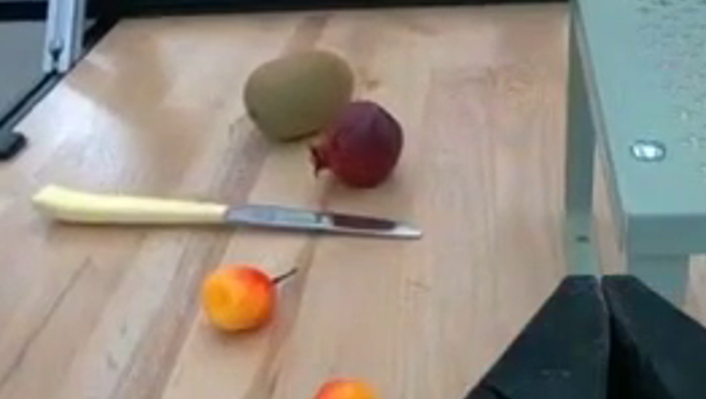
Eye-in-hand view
Operator: How far is the spot at [575, 195] from me, looking through this camera? Tell me briefly.
Robot: About 450 mm from the camera.
Operator: Check: the spot at [432, 392] nearer than 830 mm to camera?
Robot: yes
Operator: If you measured from the camera, would the spot at [472, 20] or the spot at [152, 144] be closer? Answer in a sentence.
Robot: The spot at [152, 144] is closest.
Operator: From where the camera stands, is the spot at [483, 82] or the spot at [429, 22] closer? Tell me briefly.
Robot: Looks like the spot at [483, 82].
Operator: How far away does the spot at [60, 101] sit from the point where this was shot? Tell me briefly.
Robot: Approximately 661 mm.
